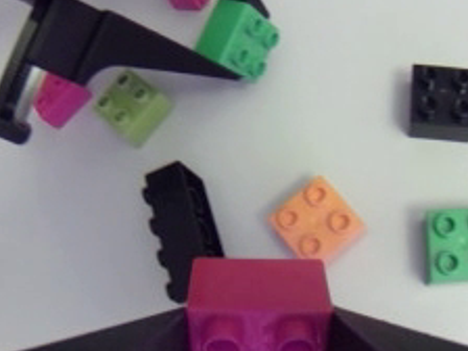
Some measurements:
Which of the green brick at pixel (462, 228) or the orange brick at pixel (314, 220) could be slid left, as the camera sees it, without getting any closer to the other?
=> The orange brick.
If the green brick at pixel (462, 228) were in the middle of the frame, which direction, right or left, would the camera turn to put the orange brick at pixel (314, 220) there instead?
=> Left.
